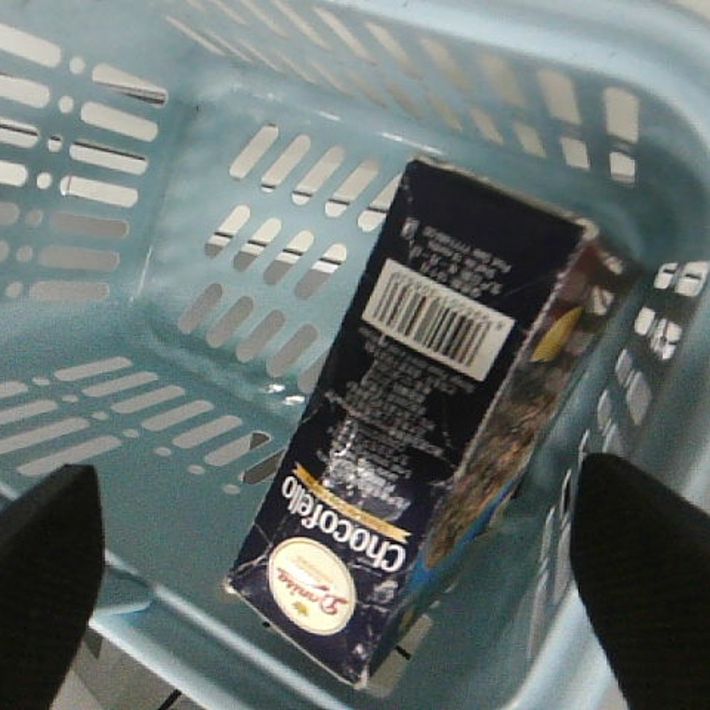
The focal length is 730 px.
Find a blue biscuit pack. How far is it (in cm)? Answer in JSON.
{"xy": [487, 289], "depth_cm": 15.2}
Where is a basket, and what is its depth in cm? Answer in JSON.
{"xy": [124, 200], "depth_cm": 34.9}
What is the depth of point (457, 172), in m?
0.156
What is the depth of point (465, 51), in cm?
17.9
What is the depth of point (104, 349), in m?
0.352
